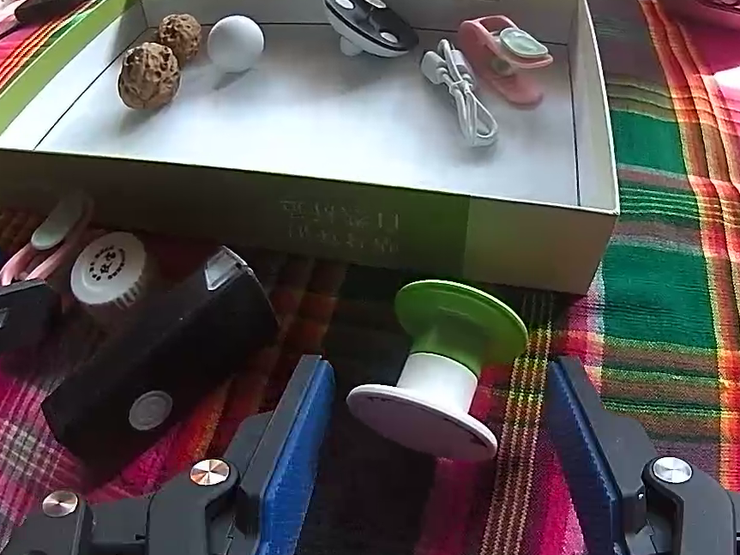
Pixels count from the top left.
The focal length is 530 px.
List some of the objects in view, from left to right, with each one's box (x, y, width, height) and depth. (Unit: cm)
1. white bottle cap: [70, 232, 86, 97], 13.1 cm
2. walnut: [117, 43, 63, 66], 19.2 cm
3. walnut: [157, 14, 46, 52], 21.3 cm
4. white ball: [205, 15, 60, 58], 21.1 cm
5. green and white spool: [348, 281, 180, 180], 11.7 cm
6. white cable: [421, 39, 77, 109], 20.5 cm
7. pink clip: [457, 15, 96, 91], 20.0 cm

